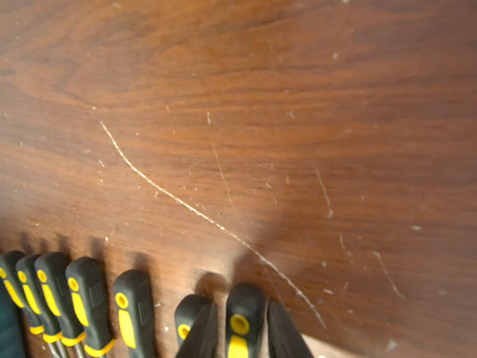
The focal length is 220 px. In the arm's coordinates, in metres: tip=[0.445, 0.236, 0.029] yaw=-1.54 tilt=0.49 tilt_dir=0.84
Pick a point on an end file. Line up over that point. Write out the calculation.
End file: at (240, 334)
Going straight down, the gripper lands at: (242, 320)
Error right in the picture ≈ 0.001 m
Error up in the picture ≈ -0.003 m
Picture right, in the arm's axes = (cos(yaw), sin(yaw)) = (cos(-1.54), sin(-1.54)) = (0.031, -1.000)
Picture up, in the arm's axes = (-sin(yaw), cos(yaw)) = (1.000, 0.031)
Move = error right · picture right + error up · picture up = 0.001 · (0.031, -1.000) + (-0.003) · (1.000, 0.031) = (-0.003, -0.001) m
New position = tip + move = (0.445, 0.236) + (-0.003, -0.001) = (0.442, 0.235) m
Distance to move = √((-0.003)² + (-0.001)²) = 0.003 m
Lined up before moving (within 0.02 m)? 0.003 < 0.02, so yes
